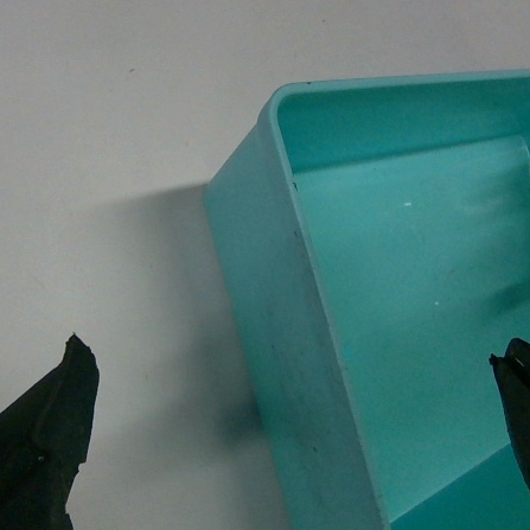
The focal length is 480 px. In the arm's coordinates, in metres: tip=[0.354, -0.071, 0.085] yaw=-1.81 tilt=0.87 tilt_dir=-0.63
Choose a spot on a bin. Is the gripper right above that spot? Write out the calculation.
Bin: pixel (278, 269)
Spot straight below the gripper: (155, 375)
Gap right in the image ≈ 0.033 m
Gap up in the image ≈ 0.040 m
Image right, in the arm's axes = (cos(yaw), sin(yaw)) = (cos(-1.81), sin(-1.81)) = (-0.237, -0.972)
Image up, in the arm's axes = (-sin(yaw), cos(yaw)) = (0.972, -0.237)
Move = gap right · image right + gap up · image up = 0.033 · (-0.237, -0.972) + 0.040 · (0.972, -0.237) = (0.031, -0.042) m
Goal = tip + move = (0.354, -0.071) + (0.031, -0.042) = (0.385, -0.113) m
Distance to move = √(0.031² + (-0.042)²) = 0.052 m
Lined up (within 0.02 m)? 0.052 ≥ 0.02, so no
